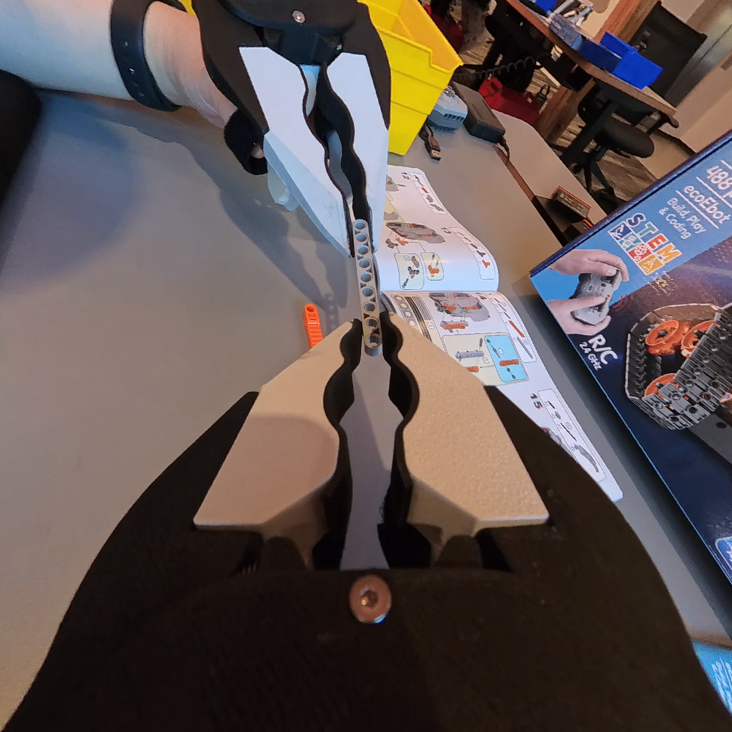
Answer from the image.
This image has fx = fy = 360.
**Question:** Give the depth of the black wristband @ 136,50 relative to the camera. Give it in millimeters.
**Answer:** The depth is 225 mm.

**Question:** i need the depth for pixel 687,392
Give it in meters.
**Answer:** I'd say 0.229 m.

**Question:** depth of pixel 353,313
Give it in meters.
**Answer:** I'd say 0.249 m.

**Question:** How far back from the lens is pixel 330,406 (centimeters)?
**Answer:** About 9.5 cm from the camera.

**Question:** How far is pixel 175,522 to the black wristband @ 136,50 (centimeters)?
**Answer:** I get 30.2 cm.

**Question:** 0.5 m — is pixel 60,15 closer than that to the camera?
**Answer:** Yes.

